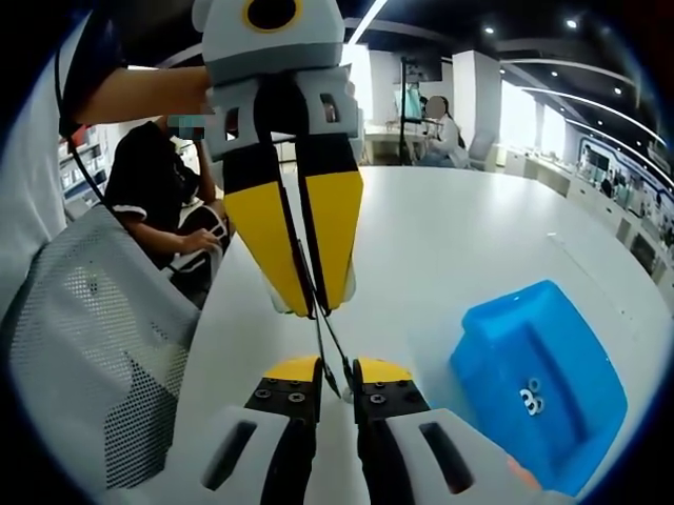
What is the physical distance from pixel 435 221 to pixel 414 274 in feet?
0.477

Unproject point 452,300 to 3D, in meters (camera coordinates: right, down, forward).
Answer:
(0.112, 0.042, 0.199)

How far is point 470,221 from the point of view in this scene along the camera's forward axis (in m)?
0.336

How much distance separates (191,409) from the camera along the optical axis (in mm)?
112

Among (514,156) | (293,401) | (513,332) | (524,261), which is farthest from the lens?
(514,156)

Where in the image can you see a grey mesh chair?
(96, 348)

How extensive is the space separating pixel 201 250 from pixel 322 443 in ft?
1.950

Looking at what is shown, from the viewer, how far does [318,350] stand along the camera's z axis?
16.5 centimetres

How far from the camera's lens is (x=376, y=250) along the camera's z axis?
274 millimetres

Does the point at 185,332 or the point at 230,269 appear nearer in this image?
the point at 185,332

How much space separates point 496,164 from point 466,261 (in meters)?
4.286

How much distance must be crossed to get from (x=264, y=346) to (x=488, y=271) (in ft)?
0.845

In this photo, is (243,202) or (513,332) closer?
(243,202)

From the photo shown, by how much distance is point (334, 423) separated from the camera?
0.116 meters

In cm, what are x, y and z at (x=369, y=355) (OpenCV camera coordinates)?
(2.3, 7.5, 16.0)

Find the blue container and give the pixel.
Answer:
(548, 337)

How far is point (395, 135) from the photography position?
70.82 inches

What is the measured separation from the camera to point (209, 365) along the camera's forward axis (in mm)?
148

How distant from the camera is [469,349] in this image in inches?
4.73
